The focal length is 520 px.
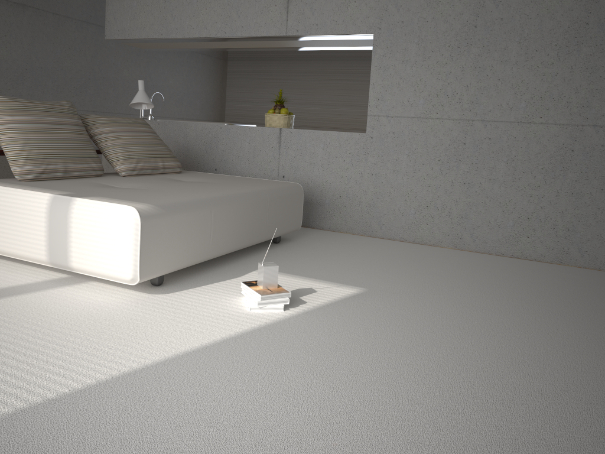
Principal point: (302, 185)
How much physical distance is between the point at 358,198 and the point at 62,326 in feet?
10.7

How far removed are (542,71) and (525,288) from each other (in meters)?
1.92

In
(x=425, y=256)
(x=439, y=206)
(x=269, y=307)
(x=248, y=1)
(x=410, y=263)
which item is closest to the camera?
(x=269, y=307)

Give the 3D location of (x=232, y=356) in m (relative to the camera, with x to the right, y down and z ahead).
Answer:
(-0.30, 0.74, 2.26)

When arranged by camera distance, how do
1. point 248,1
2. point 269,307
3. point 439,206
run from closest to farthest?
1. point 269,307
2. point 439,206
3. point 248,1

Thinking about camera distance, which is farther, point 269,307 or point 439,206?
point 439,206

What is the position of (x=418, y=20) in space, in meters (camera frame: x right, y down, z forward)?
(1.07, -1.52, 4.83)

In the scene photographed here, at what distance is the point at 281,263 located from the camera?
153 inches

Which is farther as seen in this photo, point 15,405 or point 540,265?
point 540,265

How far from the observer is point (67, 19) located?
697 centimetres

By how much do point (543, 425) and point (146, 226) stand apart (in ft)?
6.88

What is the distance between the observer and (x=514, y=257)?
15.1ft

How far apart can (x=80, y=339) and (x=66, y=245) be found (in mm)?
884

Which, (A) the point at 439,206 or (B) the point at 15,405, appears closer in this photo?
(B) the point at 15,405

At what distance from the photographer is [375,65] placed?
5033 millimetres

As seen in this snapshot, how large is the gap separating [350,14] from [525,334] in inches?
137

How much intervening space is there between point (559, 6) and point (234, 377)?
4.00m

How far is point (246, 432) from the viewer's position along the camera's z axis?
1.70 m

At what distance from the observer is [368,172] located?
513cm

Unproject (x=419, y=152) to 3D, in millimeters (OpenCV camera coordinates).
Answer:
(1097, -304, 4909)

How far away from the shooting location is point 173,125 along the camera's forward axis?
609 cm

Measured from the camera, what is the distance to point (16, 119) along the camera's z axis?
12.2ft

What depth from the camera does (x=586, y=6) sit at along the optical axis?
4259 millimetres
